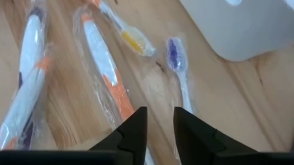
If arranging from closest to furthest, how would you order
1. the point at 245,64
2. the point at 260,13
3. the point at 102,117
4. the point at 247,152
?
the point at 247,152 < the point at 260,13 < the point at 102,117 < the point at 245,64

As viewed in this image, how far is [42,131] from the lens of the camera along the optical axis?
0.135m

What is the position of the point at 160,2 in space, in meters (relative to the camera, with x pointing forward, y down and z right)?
(0.172, -0.076, 0.013)

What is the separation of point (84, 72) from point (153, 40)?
66mm

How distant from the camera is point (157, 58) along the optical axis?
0.159m

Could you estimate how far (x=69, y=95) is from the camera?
14.4cm

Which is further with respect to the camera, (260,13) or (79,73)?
(79,73)

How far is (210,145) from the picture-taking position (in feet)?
0.204

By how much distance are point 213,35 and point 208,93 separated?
49 mm

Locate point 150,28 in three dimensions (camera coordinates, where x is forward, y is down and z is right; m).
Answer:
(0.165, -0.049, 0.003)

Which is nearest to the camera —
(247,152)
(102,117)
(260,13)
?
(247,152)

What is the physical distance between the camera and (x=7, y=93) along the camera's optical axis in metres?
0.139

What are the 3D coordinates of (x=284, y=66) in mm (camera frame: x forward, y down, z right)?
(171, -14, 129)

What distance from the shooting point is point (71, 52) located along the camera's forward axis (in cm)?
15.1

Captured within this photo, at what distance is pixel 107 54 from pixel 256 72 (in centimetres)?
13.5

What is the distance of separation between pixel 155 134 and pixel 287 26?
0.360 feet

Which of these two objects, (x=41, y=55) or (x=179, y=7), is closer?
(x=41, y=55)

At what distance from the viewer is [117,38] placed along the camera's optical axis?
15.9cm

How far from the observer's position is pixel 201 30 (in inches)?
6.56

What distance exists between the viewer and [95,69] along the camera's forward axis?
15.0 centimetres

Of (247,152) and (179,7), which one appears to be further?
(179,7)

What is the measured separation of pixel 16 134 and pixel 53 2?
0.373ft
